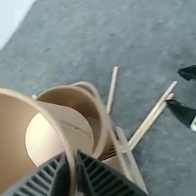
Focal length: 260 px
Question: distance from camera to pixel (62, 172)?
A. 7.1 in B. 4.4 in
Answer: B. 4.4 in

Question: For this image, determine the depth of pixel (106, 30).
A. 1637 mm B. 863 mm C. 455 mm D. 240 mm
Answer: C. 455 mm

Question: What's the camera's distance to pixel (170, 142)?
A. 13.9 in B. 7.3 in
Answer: A. 13.9 in

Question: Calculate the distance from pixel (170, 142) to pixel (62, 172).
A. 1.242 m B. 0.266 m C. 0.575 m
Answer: B. 0.266 m

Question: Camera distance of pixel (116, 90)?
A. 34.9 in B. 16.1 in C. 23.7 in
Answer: B. 16.1 in

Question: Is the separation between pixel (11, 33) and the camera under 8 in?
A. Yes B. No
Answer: B. No

